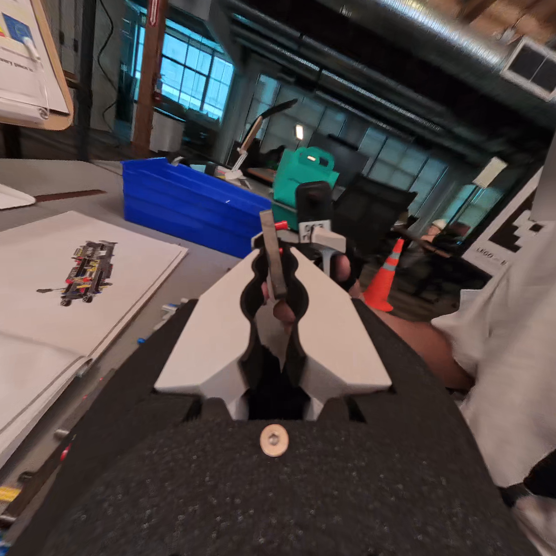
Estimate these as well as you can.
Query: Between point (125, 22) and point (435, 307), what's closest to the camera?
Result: Point (435, 307).
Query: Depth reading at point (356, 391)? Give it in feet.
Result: 0.2 feet.
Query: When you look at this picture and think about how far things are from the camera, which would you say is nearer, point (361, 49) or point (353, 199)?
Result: Point (353, 199).
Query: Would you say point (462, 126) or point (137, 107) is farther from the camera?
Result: Point (462, 126).
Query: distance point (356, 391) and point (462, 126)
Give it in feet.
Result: 20.8 feet.
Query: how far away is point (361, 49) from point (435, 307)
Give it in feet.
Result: 14.7 feet.
